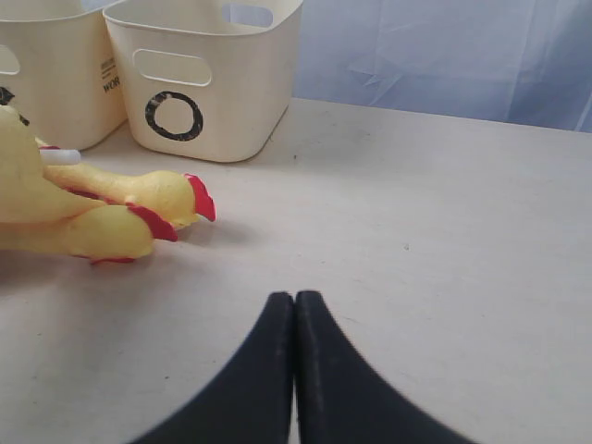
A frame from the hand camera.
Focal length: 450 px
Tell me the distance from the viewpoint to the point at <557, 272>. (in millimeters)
about 402 mm
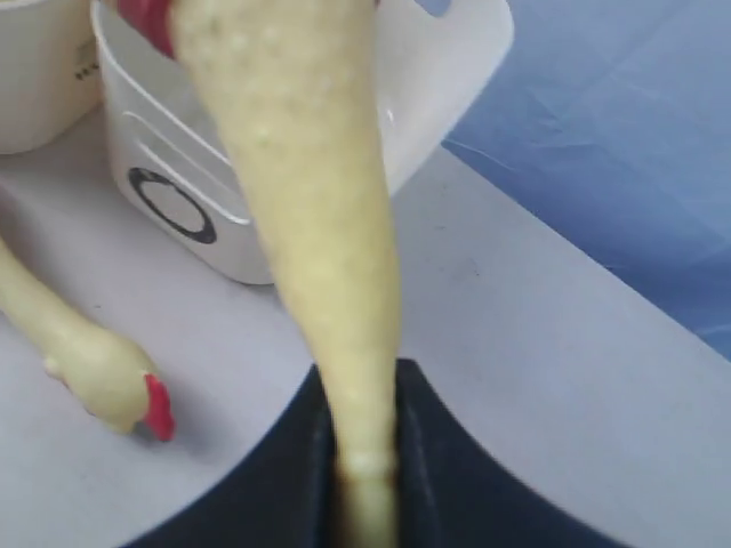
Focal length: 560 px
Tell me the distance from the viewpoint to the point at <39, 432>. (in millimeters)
about 311 mm
